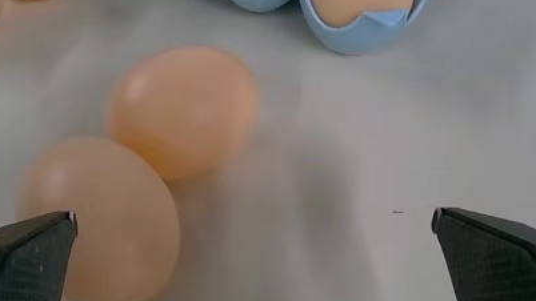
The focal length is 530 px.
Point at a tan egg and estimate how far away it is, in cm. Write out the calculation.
Position in the image: (183, 107)
Opposite edges: (135, 67), (239, 148)
Span in pixels = √((239 - 135)² + (148 - 67)²) = 132 px
Actual span ≈ 4.2 cm
Distance = focal length × actual span / span in pixels = 530 × 4.2 / 132 = 16.9 cm
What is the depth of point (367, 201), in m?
0.170
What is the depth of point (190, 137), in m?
0.161
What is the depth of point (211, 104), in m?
0.161
